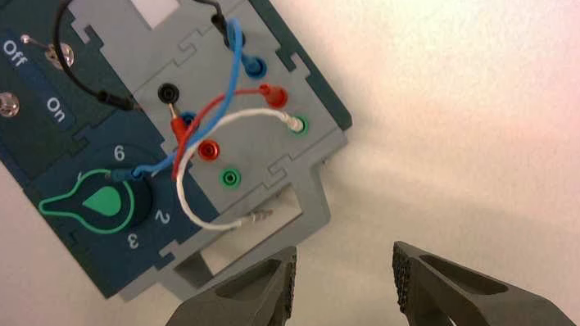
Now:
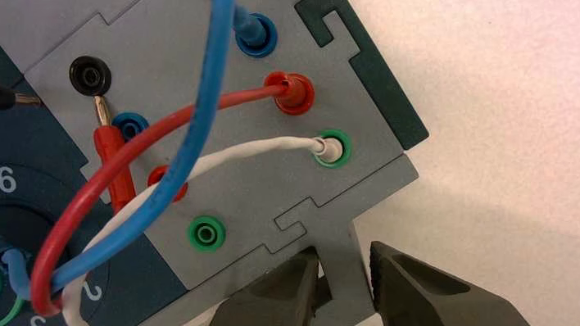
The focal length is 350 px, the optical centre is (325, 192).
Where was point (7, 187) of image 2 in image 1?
[120, 158]
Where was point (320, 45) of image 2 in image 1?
[289, 71]
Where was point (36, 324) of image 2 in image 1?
[131, 239]
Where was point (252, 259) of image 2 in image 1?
[256, 192]
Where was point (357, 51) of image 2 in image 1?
[309, 73]
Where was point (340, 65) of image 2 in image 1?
[300, 81]
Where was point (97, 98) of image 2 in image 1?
[170, 105]
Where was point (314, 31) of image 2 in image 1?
[286, 64]
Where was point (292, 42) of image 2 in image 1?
[274, 70]
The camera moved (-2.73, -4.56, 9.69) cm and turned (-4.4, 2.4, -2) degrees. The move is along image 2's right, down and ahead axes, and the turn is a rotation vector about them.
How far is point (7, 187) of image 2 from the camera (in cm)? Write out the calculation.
In image 1: (120, 158)
Lens distortion: small
Corrected for the turn = (120, 158) rotated by (4.4, -2.4, 2) degrees = (99, 122)
Parallax in x = 99 - 7 = 92 px
Pixels from centre = 99 - 325 = -226 px
Depth = (focal length × move right - pixels from centre × move ahead) / parallax = (350 × (-2.73) - (-226) × 9.69) / 92 = (-955.5 - (-2189.94)) / 92 = 1234.44 / 92 = 13.4 cm
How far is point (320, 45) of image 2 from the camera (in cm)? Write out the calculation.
In image 1: (289, 71)
Lens distortion: small
Corrected for the turn = (289, 71) rotated by (4.4, -2.4, 2) degrees = (278, 38)
Parallax in x = 278 - 320 = -42 px
Pixels from centre = 278 - 325 = -47 px
Depth = (focal length × move right - pixels from centre × move ahead) / parallax = (350 × (-2.73) - (-47) × 9.69) / (-42) = (-955.5 - (-455.43)) / (-42) = -500.07 / (-42) = 11.9 cm
